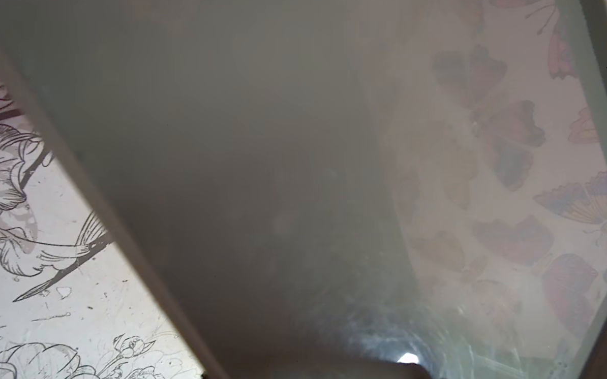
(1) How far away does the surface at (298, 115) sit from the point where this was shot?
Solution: 7.4 centimeters.
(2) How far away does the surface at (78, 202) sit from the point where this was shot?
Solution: 23.3 centimeters.
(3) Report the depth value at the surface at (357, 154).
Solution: 8.3 centimeters.
